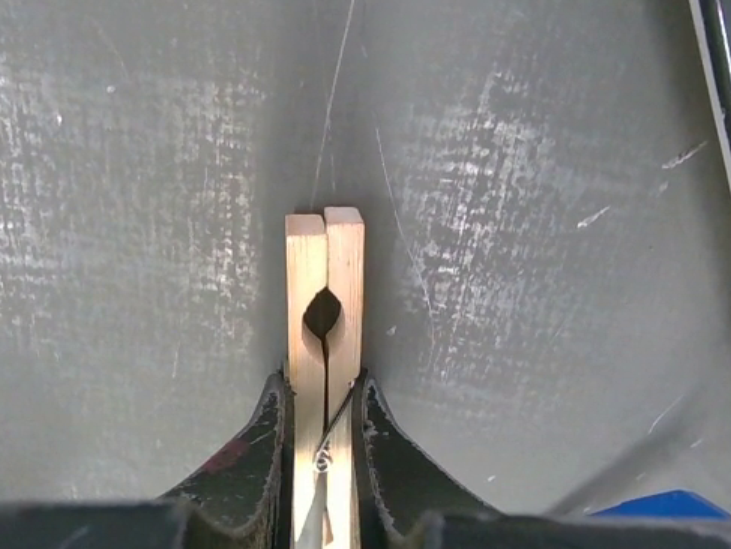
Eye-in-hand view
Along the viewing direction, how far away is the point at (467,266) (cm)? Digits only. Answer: 13.9
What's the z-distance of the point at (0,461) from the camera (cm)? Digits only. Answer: 15.7
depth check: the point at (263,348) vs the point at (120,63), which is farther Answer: point at (263,348)
